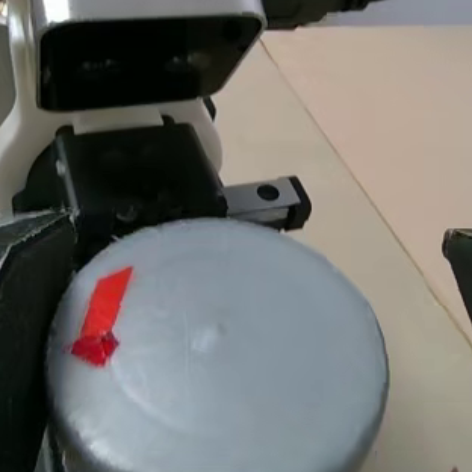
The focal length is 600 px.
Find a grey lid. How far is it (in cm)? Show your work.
Position in the image: (245, 377)
Edges: (56, 319), (384, 397)
Size in the image = √((384 − 56)² + (397 − 319)²) = 337 px
True size ≈ 4.7 cm
Distance from the camera = focal length × true size / size in the image = 600 × 4.7 / 337 = 8.4 cm
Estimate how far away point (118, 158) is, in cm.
14.3
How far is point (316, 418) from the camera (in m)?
0.077
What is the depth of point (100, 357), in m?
0.082
